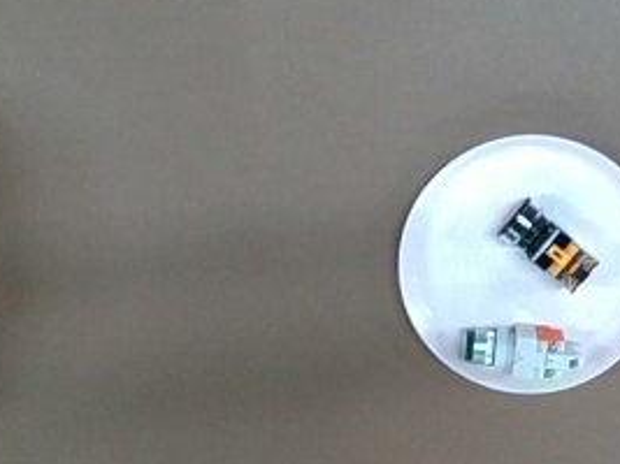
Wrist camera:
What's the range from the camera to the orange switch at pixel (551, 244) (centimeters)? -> ~59.9 cm.
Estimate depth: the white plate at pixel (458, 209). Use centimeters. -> ~63.7 cm.
